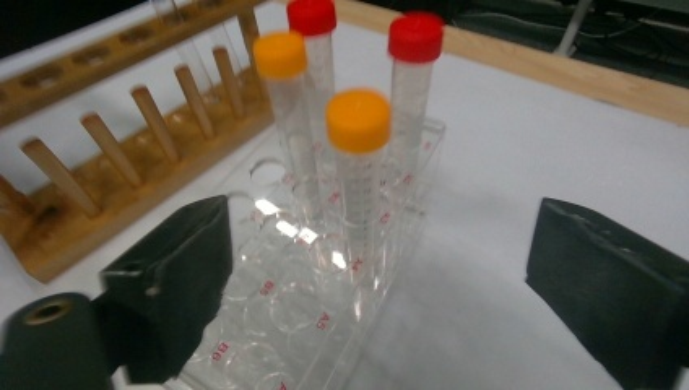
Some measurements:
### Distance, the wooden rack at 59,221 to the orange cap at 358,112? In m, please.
0.221 meters

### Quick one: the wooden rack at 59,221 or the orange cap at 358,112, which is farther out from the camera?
the wooden rack

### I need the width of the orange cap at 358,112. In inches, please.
0.7 inches

